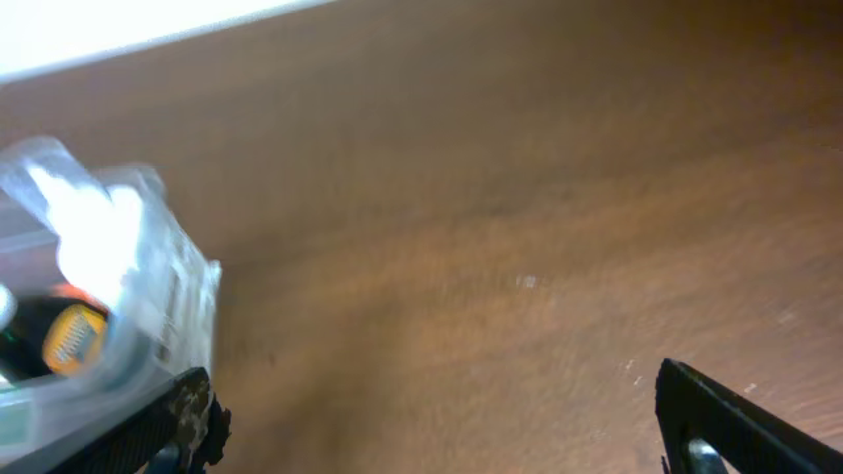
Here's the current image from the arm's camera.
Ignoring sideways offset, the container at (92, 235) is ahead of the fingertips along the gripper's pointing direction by 12.4 cm.
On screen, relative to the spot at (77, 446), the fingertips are higher.
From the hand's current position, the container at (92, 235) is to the left.
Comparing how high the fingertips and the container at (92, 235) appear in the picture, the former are lower.
